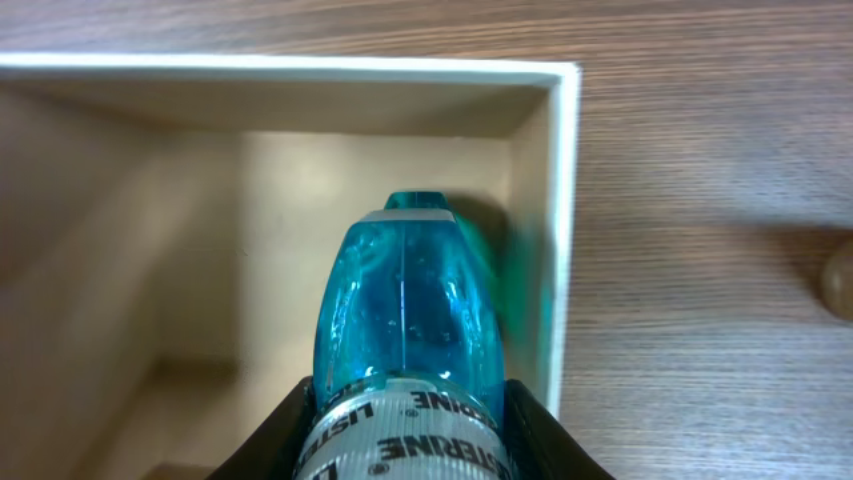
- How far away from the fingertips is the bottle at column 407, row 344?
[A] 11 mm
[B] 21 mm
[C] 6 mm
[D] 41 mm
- [B]
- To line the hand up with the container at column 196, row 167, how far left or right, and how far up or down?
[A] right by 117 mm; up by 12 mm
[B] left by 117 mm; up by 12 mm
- [B]
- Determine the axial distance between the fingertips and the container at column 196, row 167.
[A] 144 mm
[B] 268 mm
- [A]
